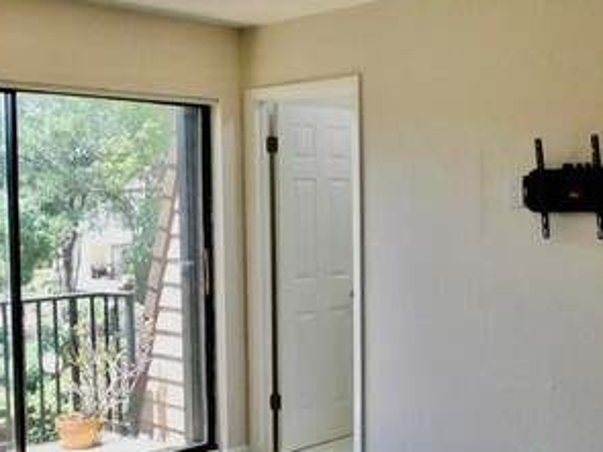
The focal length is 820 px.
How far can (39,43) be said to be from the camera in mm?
3978

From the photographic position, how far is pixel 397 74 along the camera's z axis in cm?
415

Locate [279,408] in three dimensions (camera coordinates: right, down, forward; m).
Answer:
(-0.14, 1.11, 4.96)

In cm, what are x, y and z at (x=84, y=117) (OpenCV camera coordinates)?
(-115, -57, 433)

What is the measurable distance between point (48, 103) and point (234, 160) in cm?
116

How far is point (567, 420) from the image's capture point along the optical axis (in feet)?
11.7

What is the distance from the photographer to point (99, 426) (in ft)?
15.3

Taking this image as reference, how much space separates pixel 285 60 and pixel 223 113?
0.48 m

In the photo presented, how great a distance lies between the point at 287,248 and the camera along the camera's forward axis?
4.97 meters

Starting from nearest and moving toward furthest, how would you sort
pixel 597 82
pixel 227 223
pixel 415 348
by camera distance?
1. pixel 597 82
2. pixel 415 348
3. pixel 227 223

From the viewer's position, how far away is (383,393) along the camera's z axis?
4.24 meters

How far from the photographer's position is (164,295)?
188 inches

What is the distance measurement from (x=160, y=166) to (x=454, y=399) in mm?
2098

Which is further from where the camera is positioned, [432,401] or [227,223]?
[227,223]

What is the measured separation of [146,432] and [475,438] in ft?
6.40

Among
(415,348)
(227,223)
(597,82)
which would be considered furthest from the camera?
(227,223)

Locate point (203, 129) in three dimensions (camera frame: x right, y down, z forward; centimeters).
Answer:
(-58, -57, 485)

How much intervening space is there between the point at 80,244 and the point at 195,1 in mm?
1418

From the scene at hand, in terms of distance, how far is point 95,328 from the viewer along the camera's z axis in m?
4.59

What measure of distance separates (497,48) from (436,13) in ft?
1.26

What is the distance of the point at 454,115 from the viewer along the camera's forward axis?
3929 millimetres

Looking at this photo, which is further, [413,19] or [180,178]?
[180,178]
